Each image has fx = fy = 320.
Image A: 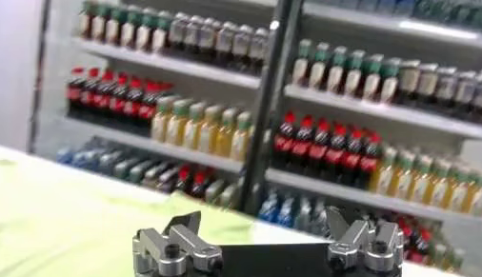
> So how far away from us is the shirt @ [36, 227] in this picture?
0.368 m
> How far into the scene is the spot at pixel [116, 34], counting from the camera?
1.037 m
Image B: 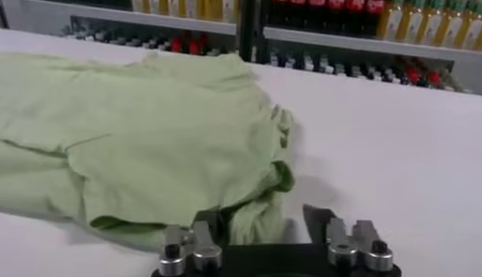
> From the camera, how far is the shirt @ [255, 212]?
0.245 m
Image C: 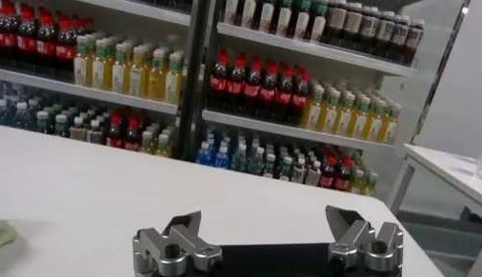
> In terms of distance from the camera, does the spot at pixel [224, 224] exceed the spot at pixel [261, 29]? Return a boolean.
false
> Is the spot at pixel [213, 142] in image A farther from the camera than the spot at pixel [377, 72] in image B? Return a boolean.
false
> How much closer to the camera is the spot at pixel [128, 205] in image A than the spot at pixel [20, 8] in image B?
0.933 m
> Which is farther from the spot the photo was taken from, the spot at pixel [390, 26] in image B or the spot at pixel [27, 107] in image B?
the spot at pixel [390, 26] in image B
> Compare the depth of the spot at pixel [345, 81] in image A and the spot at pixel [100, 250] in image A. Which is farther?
the spot at pixel [345, 81] in image A
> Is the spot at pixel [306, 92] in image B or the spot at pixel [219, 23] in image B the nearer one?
the spot at pixel [306, 92] in image B
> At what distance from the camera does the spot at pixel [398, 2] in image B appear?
1.123 m
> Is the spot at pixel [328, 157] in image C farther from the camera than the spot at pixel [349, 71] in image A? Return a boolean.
true
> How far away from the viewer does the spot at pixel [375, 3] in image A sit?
0.915 m
